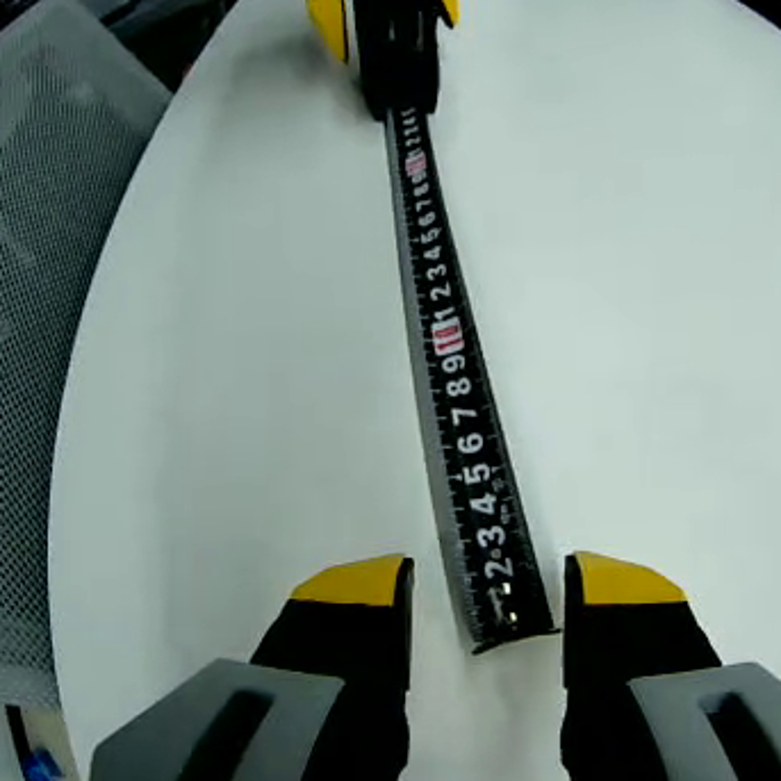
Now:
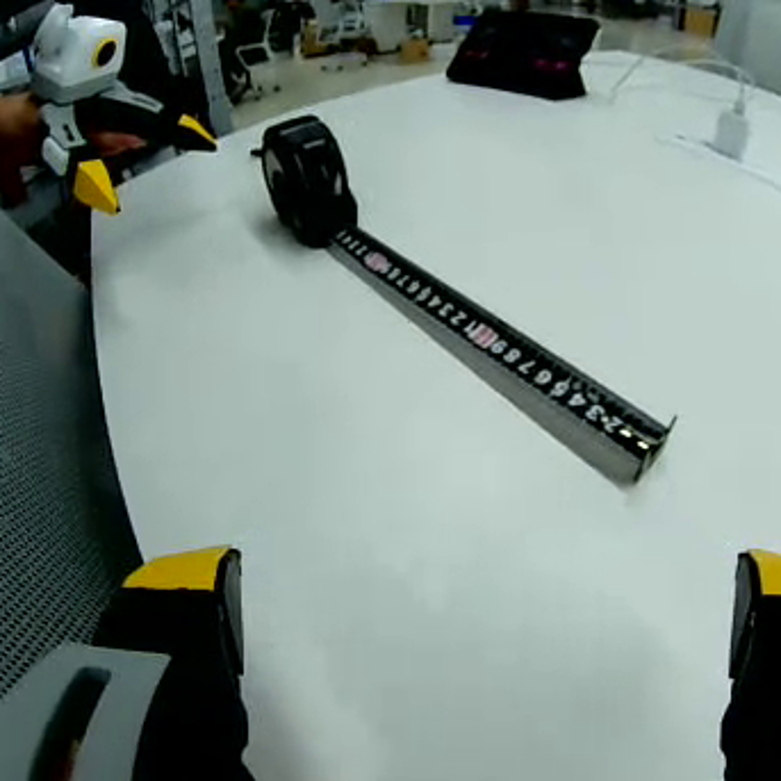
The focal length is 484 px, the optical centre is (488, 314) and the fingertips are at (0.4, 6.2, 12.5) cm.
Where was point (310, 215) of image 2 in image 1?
[382, 79]
